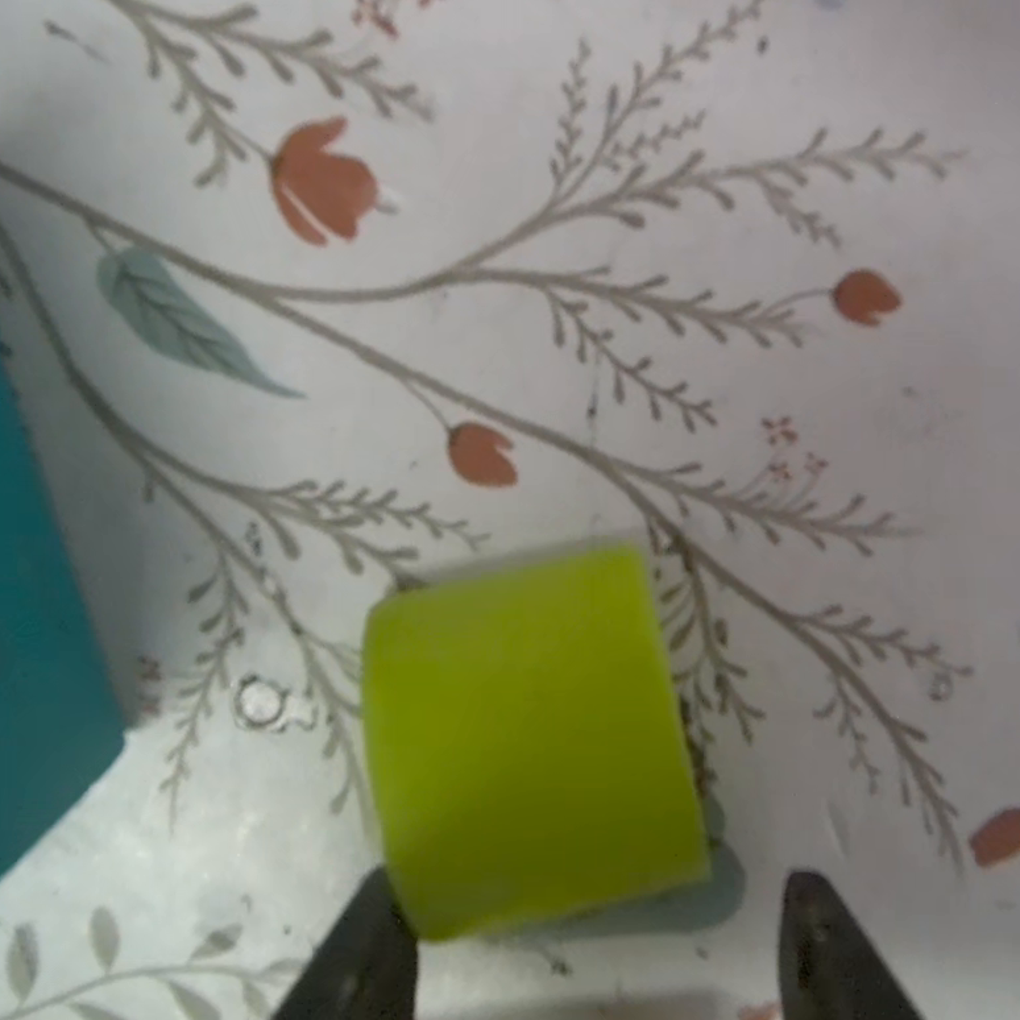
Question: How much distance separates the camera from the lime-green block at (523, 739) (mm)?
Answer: approximately 85 millimeters

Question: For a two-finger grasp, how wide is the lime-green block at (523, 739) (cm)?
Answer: approximately 3.1 centimeters

